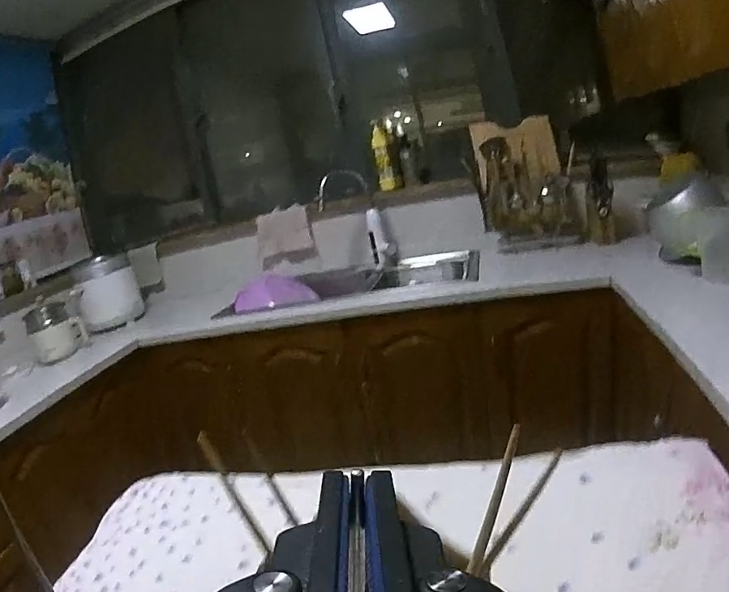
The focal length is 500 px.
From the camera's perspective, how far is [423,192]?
5.683ft

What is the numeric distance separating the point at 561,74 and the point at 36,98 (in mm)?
2307

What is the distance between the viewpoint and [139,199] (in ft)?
7.150

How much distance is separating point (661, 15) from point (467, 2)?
90.7cm

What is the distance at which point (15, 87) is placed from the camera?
1.760 metres

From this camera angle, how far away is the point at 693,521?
383 mm

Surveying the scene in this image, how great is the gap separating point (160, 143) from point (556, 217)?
171.1cm

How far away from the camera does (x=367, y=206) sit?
1790mm

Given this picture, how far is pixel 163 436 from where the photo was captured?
5.118 feet

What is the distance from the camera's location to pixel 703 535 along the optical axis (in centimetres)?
36.1

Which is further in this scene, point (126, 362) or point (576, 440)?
point (126, 362)

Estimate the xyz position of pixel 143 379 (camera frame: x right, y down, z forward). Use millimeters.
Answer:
(-729, 263, 1523)

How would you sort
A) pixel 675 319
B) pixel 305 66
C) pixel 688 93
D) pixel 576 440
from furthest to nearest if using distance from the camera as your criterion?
pixel 305 66
pixel 688 93
pixel 576 440
pixel 675 319

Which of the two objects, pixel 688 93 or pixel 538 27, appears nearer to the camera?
pixel 688 93

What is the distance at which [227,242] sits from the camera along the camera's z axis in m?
1.970

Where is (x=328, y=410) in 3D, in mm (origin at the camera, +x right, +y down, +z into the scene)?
(-103, 334, 1425)

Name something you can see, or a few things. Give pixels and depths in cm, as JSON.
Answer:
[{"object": "dotted bench", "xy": [624, 570], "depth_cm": 36.3}]

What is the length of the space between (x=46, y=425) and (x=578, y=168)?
1.728m
